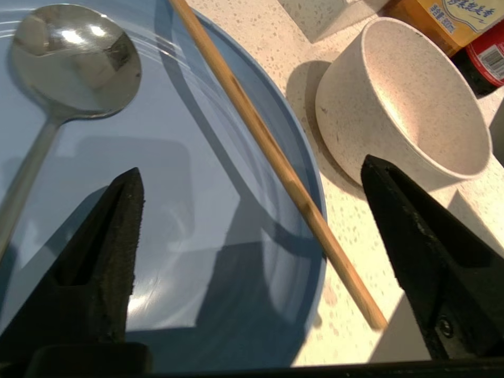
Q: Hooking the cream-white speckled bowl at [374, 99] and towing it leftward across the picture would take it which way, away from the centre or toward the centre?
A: toward the centre
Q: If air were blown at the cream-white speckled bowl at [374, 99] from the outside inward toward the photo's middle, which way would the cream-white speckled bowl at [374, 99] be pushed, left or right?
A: left
